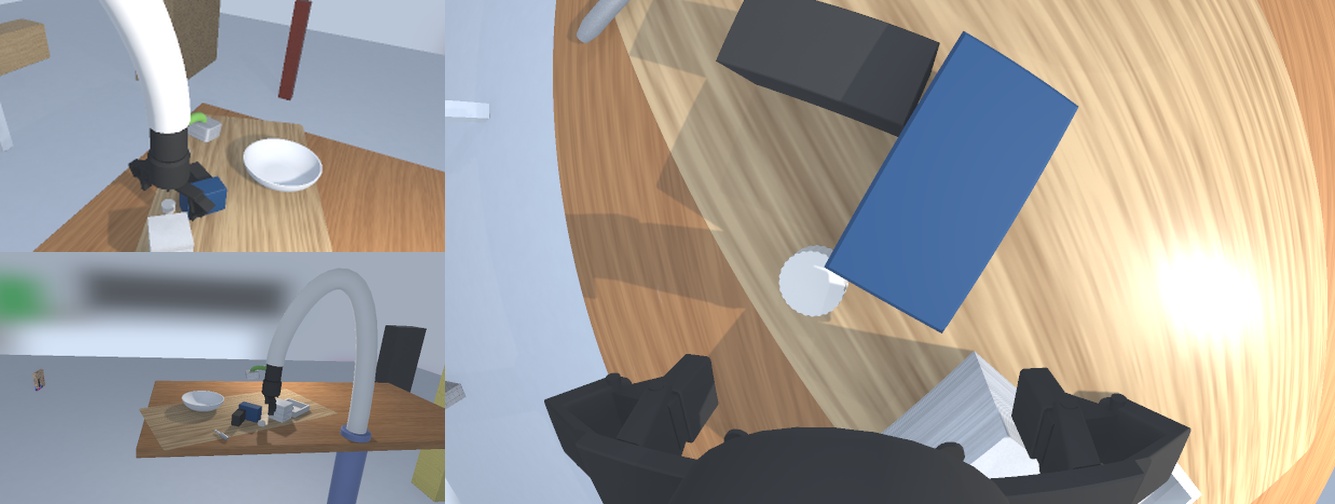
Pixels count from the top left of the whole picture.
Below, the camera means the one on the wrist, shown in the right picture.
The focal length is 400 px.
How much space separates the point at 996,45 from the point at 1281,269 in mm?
207

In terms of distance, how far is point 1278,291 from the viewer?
0.497ft

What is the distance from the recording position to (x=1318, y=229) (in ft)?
0.469

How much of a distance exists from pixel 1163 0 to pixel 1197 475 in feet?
0.909

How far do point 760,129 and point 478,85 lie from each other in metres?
1.975

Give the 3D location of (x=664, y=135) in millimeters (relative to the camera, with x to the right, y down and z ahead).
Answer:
(-96, -49, 146)

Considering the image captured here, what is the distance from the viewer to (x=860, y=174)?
148mm

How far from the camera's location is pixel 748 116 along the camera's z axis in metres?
0.144

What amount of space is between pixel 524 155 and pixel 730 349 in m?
1.538

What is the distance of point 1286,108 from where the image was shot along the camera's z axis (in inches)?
5.18

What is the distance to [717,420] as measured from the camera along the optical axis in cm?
17.2

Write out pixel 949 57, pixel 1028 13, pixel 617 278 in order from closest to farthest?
1. pixel 949 57
2. pixel 1028 13
3. pixel 617 278

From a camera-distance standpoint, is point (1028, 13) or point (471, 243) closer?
point (1028, 13)

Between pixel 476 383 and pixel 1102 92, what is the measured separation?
8.685 ft

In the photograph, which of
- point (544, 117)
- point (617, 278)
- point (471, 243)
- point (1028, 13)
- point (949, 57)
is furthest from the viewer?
point (471, 243)

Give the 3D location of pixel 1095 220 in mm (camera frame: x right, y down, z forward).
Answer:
(85, -13, 148)

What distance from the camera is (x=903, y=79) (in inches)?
4.14

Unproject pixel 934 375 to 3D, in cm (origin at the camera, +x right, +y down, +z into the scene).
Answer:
(1.9, 5.3, 16.3)

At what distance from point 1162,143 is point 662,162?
0.711 ft

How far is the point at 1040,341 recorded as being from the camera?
15.9 centimetres

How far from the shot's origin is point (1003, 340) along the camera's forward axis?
15.9 centimetres

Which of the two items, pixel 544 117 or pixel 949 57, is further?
pixel 544 117
